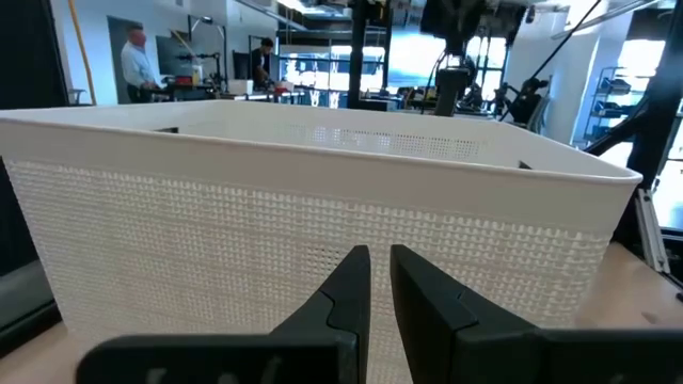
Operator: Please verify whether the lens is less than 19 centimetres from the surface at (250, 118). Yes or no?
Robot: No
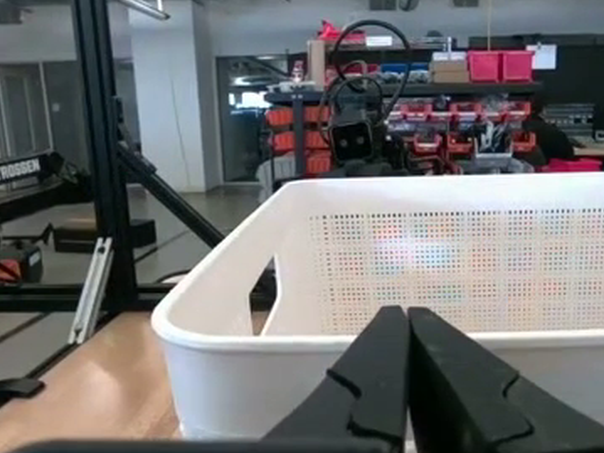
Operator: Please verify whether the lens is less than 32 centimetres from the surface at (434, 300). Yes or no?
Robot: No
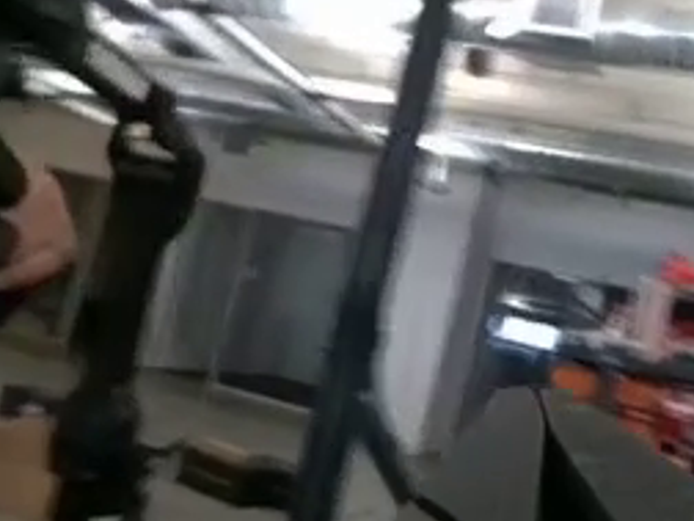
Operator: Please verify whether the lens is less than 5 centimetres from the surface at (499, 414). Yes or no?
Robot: No
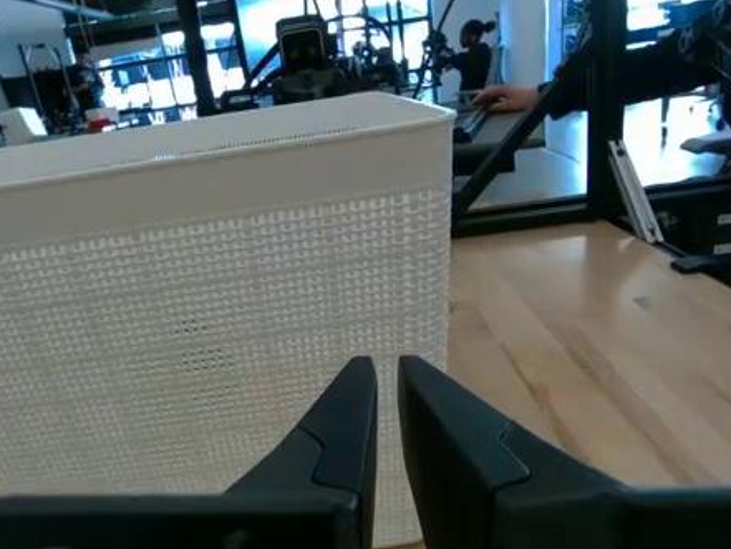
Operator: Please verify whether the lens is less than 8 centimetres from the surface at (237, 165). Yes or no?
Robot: No
